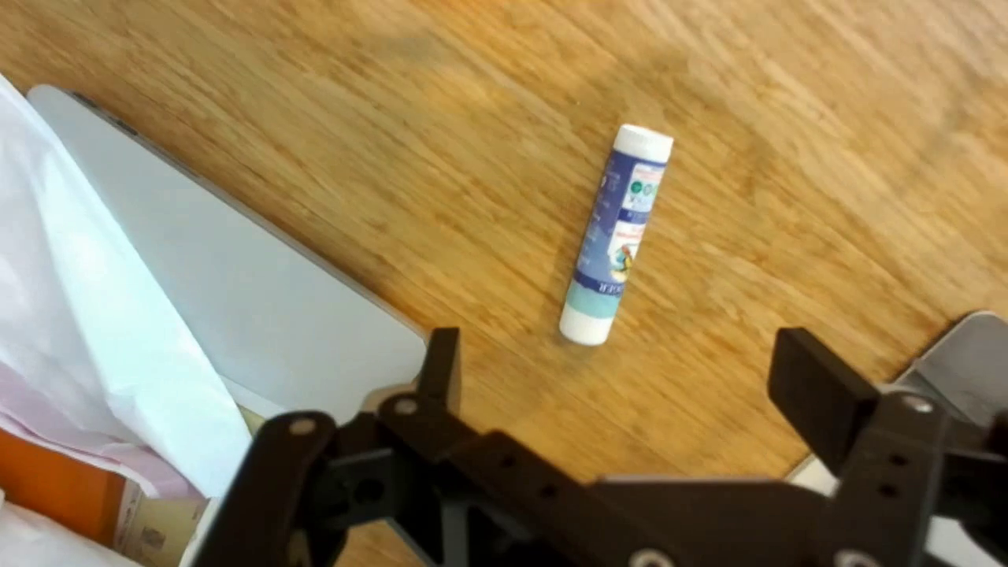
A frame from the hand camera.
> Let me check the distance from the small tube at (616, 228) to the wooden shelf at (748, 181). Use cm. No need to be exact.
Straight line: 6 cm.
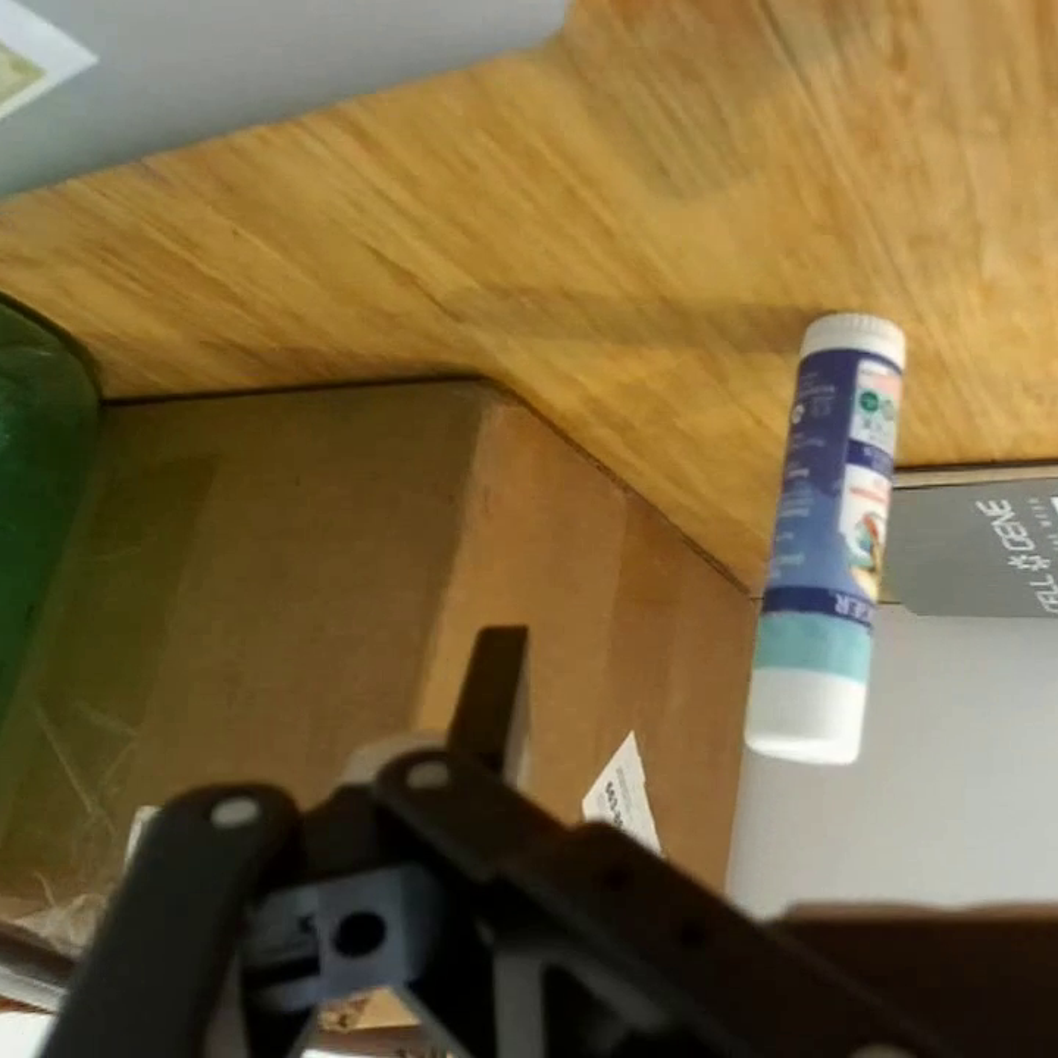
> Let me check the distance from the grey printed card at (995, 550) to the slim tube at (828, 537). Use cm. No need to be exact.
Straight line: 14 cm.
